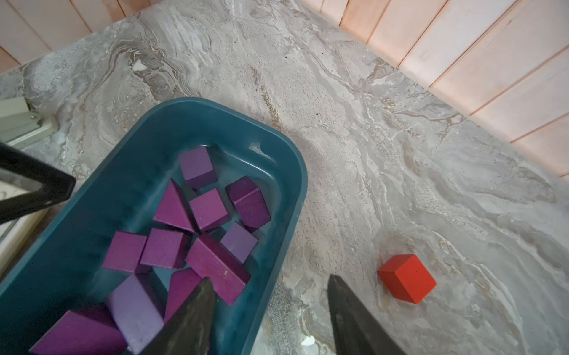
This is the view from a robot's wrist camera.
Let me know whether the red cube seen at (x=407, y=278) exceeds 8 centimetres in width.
No
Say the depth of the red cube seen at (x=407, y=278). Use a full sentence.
The red cube seen at (x=407, y=278) sits 0.186 metres from the camera.
